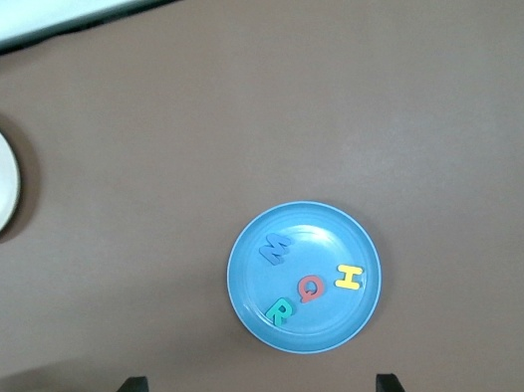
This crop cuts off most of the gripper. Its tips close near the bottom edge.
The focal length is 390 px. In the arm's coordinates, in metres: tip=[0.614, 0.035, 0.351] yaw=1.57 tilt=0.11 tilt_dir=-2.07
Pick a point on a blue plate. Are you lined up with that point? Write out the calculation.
Blue plate: pixel (303, 268)
Spot straight below the gripper: (305, 268)
Offset right in the picture ≈ -0.003 m
Offset up in the picture ≈ 0.001 m
Picture right, in the arm's axes = (cos(yaw), sin(yaw)) = (cos(1.57), sin(1.57)) = (0.001, 1.000)
Picture up, in the arm's axes = (-sin(yaw), cos(yaw)) = (-1.000, 0.001)
Move = offset right × picture right + offset up × picture up = -0.003 × (0.001, 1.000) + 0.001 × (-1.000, 0.001) = (-0.001, -0.003) m
New position = tip + move = (0.614, 0.035) + (-0.001, -0.003) = (0.613, 0.032) m
Length of the move = √((-0.001)² + (-0.003)²) = 0.003 m
Lined up (within 0.02 m)? 0.003 < 0.02, so yes
